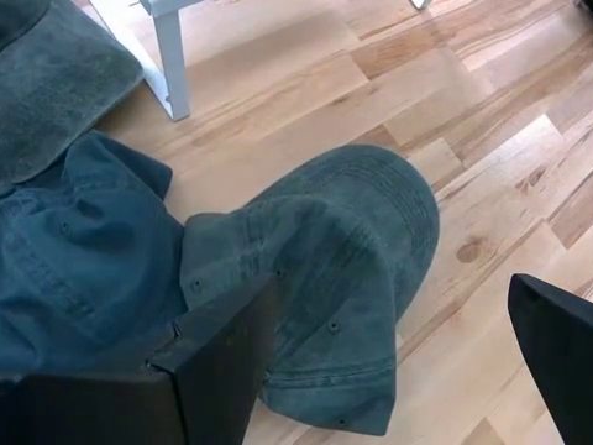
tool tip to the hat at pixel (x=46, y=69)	31.9cm.
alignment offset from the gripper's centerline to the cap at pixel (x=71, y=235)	18.6cm left and 3.4cm down.
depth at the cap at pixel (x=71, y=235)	24.5cm.
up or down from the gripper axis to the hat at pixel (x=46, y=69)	Up.
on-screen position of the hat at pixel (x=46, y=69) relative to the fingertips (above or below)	Above.
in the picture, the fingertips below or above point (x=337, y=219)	Below.
